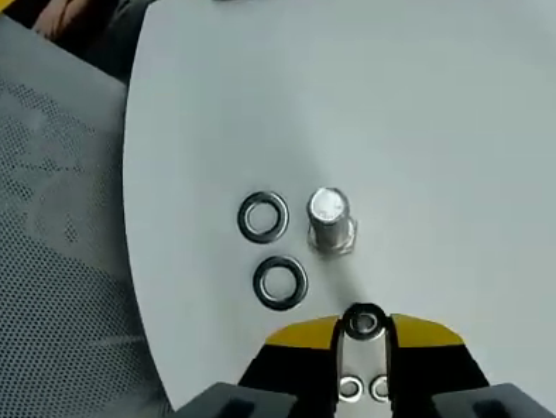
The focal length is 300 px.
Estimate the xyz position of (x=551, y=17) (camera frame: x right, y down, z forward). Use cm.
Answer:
(36.4, -27.4, 21.6)

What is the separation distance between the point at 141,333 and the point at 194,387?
77 mm

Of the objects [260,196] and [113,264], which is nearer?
[260,196]

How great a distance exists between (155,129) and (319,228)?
0.20 meters

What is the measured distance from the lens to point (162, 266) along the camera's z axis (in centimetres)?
21.3

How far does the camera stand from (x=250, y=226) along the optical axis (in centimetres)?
20.6

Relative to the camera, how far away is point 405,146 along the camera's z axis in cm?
20.1

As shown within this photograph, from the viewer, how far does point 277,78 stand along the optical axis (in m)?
0.24

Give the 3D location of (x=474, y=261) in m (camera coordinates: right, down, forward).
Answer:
(0.129, 0.039, 0.166)

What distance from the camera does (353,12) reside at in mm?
259

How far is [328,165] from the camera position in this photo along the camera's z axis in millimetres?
209

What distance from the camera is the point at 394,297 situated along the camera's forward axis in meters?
0.17

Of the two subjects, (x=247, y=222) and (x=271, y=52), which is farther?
(x=271, y=52)

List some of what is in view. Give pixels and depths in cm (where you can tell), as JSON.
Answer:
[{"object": "small washer", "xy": [364, 322]}, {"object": "grey mesh chair", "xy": [9, 218]}, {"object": "short metal threaded stud", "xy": [329, 218], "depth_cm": 12.9}, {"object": "white table", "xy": [474, 91], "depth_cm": 20.4}]

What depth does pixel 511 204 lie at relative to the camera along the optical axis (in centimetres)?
17.0

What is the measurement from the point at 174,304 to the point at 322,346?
0.15 m

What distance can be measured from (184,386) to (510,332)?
0.765 feet

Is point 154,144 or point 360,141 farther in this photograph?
point 154,144
